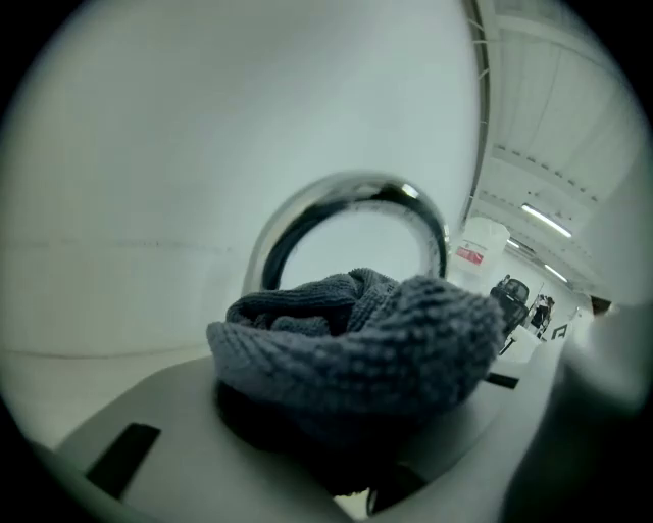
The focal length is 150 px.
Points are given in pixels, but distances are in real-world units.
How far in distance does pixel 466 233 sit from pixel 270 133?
103.6 centimetres

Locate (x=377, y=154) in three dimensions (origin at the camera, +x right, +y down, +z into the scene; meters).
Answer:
(0.076, -0.161, 0.201)

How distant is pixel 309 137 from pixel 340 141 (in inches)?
1.69

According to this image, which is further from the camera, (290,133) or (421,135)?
(421,135)

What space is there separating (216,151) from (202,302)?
0.144 m

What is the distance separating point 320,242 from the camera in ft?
0.691

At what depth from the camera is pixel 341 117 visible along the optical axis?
0.136 m

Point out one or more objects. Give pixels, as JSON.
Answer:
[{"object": "cloth", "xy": [358, 342]}]

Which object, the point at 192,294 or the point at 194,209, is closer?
the point at 194,209

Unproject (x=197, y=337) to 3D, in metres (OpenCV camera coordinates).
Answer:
(-0.156, 0.092, 0.142)

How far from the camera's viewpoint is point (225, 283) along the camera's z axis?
5.71 inches

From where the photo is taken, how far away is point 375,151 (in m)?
0.197

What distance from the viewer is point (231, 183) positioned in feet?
0.355

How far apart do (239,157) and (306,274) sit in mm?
162

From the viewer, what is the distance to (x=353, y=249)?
0.273 m

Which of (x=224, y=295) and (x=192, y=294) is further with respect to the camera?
(x=224, y=295)

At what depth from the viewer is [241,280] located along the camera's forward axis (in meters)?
0.156

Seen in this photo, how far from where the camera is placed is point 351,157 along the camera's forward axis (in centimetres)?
17.5
